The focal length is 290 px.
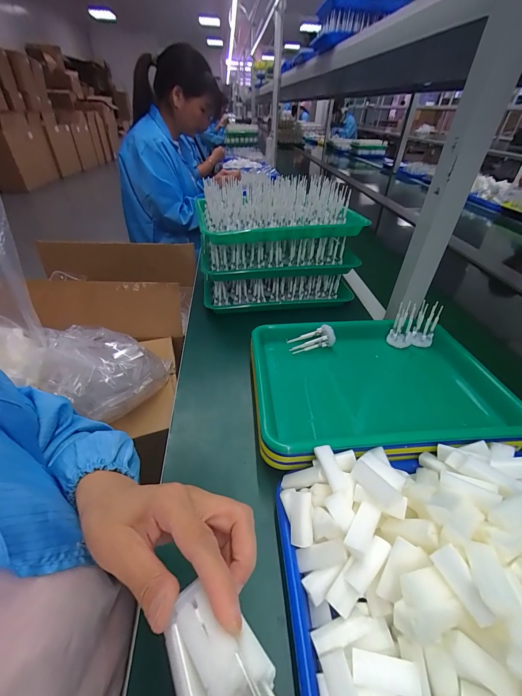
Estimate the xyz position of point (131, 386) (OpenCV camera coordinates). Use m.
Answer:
(-0.277, 0.083, 0.622)

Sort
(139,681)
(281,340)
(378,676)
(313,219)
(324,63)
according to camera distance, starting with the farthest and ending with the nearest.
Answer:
(324,63)
(313,219)
(281,340)
(139,681)
(378,676)

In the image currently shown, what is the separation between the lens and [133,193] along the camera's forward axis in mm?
1093

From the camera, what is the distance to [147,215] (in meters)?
1.13

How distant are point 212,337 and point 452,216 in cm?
45.7

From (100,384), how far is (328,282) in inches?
20.82

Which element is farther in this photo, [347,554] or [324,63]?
[324,63]

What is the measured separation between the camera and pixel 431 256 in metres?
0.53

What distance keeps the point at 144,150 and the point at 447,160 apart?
1.01 meters

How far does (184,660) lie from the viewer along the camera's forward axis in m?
0.15

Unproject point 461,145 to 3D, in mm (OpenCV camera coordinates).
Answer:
(261, -263, 380)

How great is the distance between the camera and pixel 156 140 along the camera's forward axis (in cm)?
102.0

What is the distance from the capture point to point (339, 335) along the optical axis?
1.718 feet

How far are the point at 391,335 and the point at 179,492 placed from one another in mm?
440

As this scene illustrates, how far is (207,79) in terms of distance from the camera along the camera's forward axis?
1.07 metres

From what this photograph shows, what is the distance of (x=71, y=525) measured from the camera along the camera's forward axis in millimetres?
220

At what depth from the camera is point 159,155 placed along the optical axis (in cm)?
103.7

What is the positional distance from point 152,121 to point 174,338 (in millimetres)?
794

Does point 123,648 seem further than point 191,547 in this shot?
Yes

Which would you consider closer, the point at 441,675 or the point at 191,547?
the point at 191,547

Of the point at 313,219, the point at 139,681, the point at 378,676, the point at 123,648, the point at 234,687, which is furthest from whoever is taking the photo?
the point at 313,219

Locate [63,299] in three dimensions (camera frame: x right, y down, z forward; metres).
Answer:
(-0.612, -0.150, 0.906)

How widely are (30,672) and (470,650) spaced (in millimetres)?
289
